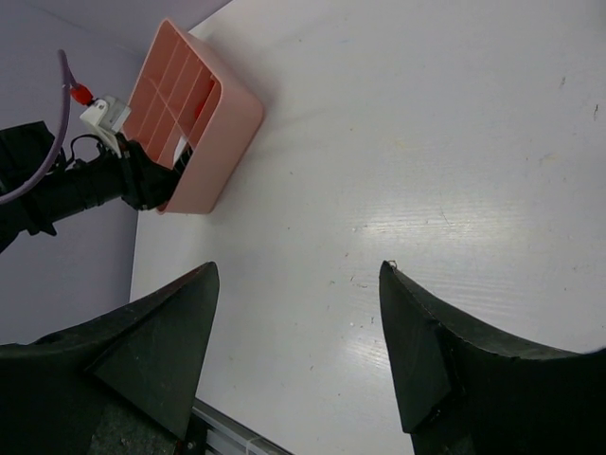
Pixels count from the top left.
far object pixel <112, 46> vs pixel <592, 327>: pixel <112, 46>
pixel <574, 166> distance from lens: 29.3 centimeters
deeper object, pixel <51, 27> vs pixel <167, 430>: pixel <51, 27>
